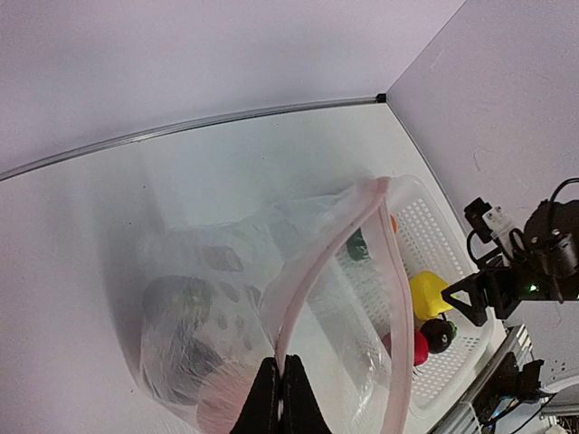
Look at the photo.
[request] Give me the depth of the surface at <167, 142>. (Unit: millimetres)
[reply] about 502 millimetres
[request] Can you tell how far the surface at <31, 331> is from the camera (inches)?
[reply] about 12.1 inches
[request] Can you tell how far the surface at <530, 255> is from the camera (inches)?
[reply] about 10.0 inches
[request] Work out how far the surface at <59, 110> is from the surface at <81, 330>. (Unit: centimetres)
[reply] about 32.0 centimetres
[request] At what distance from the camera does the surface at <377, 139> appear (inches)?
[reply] about 27.2 inches
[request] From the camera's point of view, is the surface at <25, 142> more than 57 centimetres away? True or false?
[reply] false
